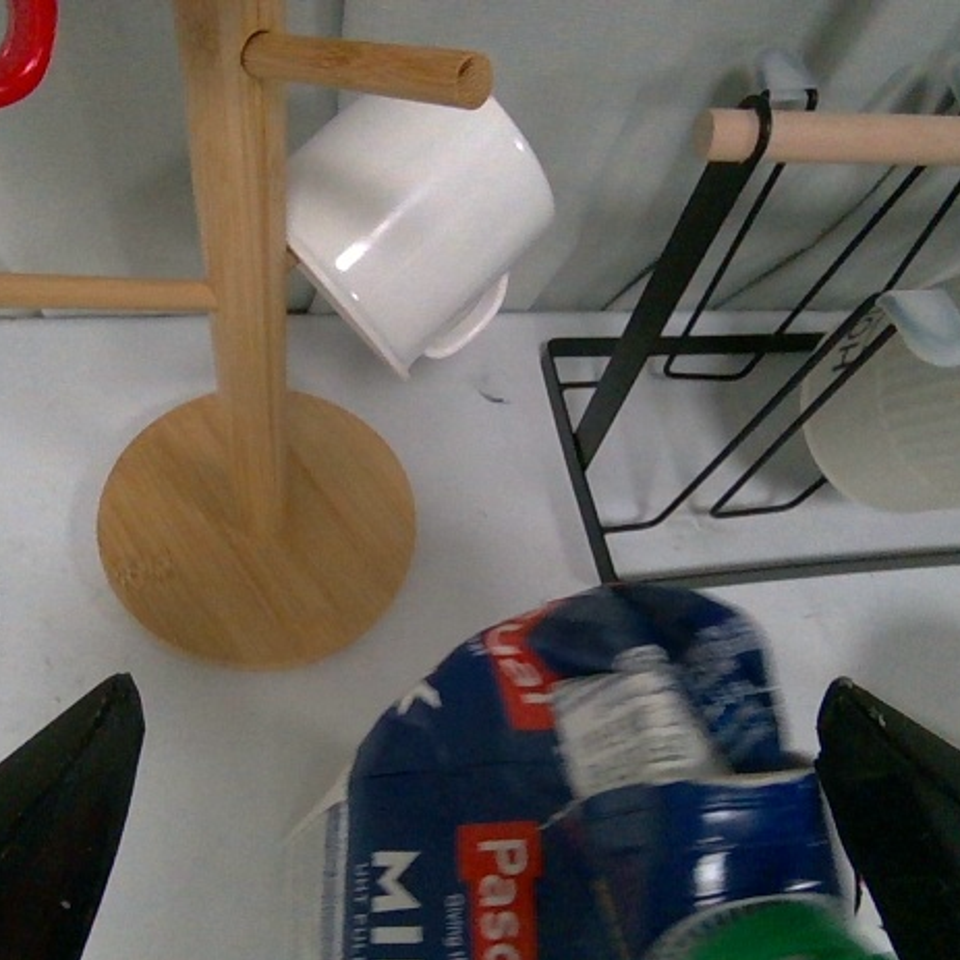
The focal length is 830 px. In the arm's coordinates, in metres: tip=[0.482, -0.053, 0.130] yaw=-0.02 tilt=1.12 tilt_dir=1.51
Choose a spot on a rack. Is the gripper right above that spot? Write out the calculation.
Rack: pixel (747, 135)
Where the gripper would land: (421, 762)
Gap right in the picture ~ 0.089 m
Gap up in the picture ~ 0.172 m
Picture right, in the arm's axes = (cos(yaw), sin(yaw)) = (cos(-0.02), sin(-0.02)) = (1.000, -0.020)
Picture up, in the arm's axes = (-sin(yaw), cos(yaw)) = (0.020, 1.000)
Move = gap right * picture right + gap up * picture up = 0.089 * (1.000, -0.020) + 0.172 * (0.020, 1.000) = (0.092, 0.170) m
New position = tip + move = (0.482, -0.053) + (0.092, 0.170) = (0.574, 0.117) m
Distance to move = sqrt(0.092**2 + 0.170**2) = 0.193 m
Lined up (within 0.02 m)? 0.193 >= 0.02, so no
